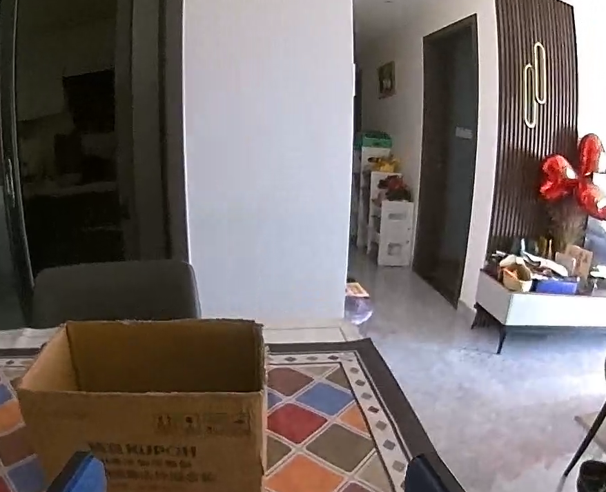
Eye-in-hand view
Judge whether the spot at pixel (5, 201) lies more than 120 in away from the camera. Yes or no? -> No.
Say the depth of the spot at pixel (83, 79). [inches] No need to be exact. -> 69 in.
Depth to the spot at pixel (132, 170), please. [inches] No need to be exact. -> 65 in.
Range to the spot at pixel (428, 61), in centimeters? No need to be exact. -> 326 cm.
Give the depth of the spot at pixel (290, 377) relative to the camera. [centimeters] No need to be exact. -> 63 cm.
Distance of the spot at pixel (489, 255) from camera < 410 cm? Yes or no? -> Yes.
